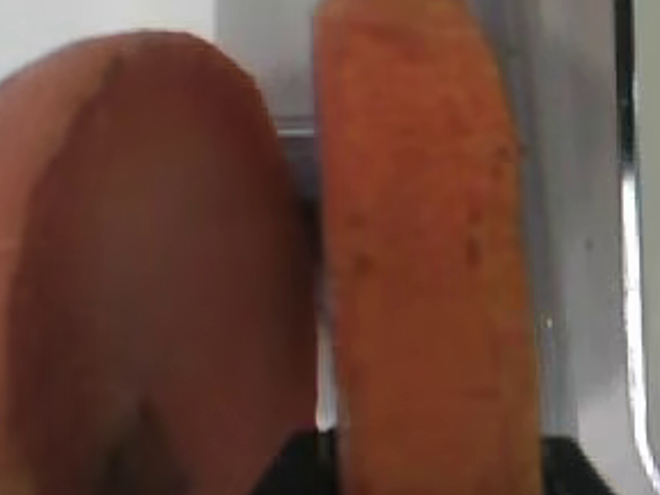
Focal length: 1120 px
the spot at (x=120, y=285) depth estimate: 12.2 cm.
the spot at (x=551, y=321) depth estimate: 19.2 cm.
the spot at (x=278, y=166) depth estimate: 16.9 cm.
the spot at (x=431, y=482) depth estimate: 9.0 cm.
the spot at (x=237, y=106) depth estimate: 15.5 cm.
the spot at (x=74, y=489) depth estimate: 11.1 cm.
